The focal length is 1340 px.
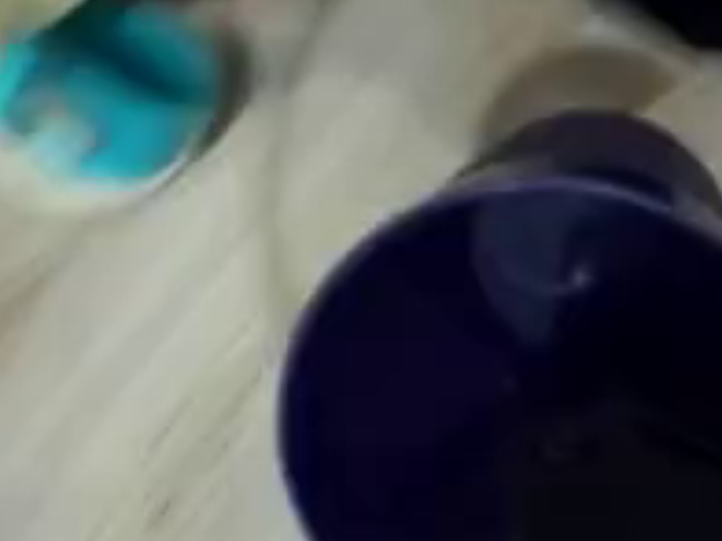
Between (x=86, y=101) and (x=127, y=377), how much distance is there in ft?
0.437

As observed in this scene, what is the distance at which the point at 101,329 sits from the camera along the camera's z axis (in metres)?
0.487

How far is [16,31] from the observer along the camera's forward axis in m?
0.368

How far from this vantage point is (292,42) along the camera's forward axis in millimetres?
466

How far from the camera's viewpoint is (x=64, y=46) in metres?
0.381

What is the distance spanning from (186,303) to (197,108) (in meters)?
0.094

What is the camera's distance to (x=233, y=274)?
47.5 centimetres

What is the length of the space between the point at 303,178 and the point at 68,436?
127 mm

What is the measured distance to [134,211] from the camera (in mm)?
482

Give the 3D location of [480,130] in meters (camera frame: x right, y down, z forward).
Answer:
(0.041, -0.048, 0.454)

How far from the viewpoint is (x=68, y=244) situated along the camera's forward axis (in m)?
0.487

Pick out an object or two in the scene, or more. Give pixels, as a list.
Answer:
- dark navy cup (436, 432)

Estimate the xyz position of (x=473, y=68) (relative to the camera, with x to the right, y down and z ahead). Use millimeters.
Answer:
(39, -69, 454)

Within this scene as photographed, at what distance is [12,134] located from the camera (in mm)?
390
